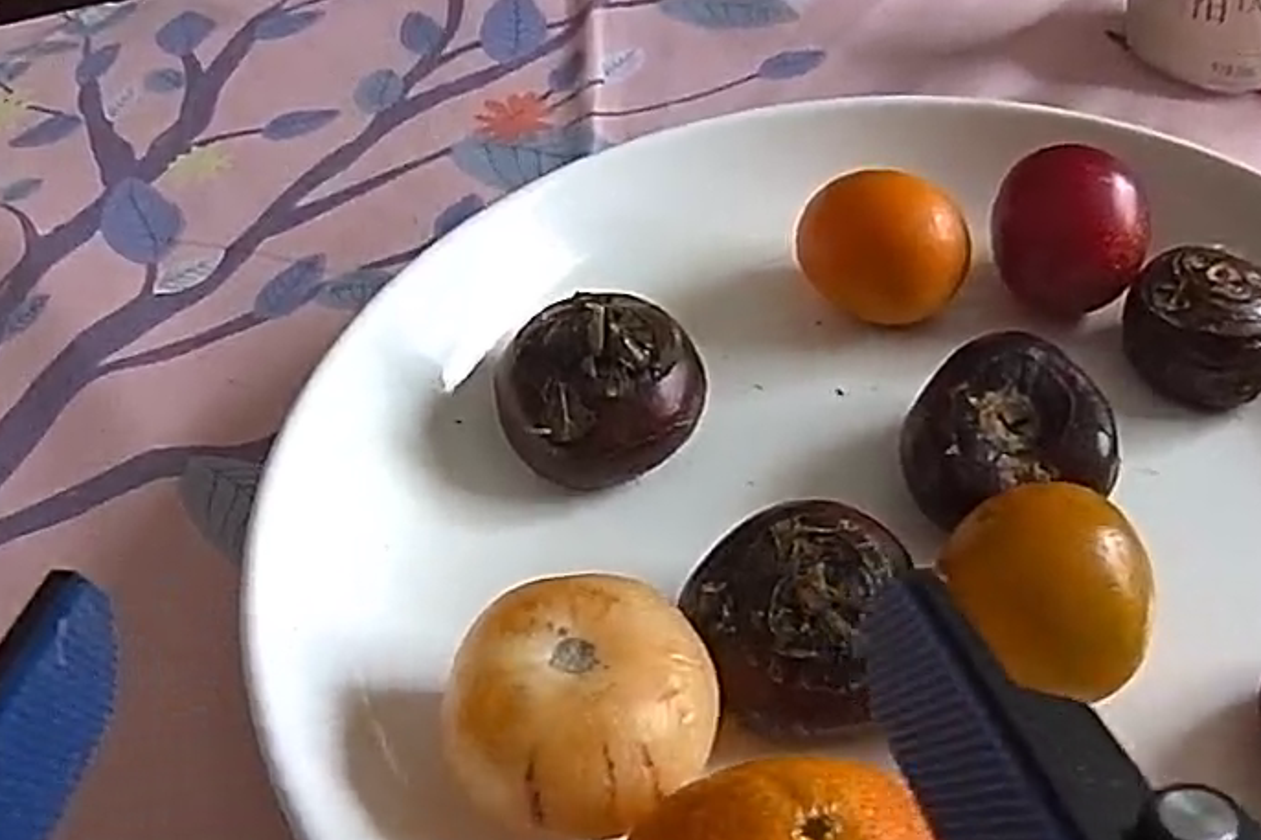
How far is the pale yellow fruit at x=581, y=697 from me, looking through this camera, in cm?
about 14.9 cm

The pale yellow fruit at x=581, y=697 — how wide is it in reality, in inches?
about 1.5 in

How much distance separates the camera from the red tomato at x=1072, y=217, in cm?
about 22.5 cm

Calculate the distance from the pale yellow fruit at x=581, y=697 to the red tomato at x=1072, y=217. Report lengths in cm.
about 15.6 cm

